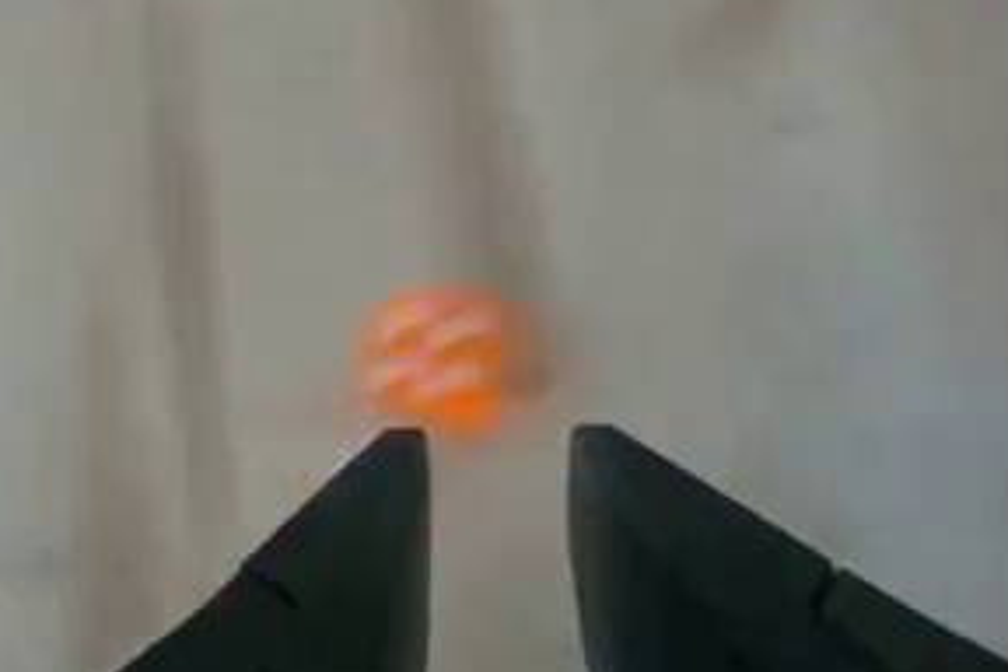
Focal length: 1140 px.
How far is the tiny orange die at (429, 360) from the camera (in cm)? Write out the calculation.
True size ≈ 1.9 cm
Endpoints: (358, 355), (508, 366)
Apparent size = √((508 − 358)² + (366 − 355)²) = 150 px
Depth = focal length × true size ÷ apparent size = 1140 × 1.9 ÷ 150 = 14.4 cm
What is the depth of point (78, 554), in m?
0.145
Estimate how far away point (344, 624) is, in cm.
6.7
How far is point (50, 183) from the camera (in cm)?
16.2
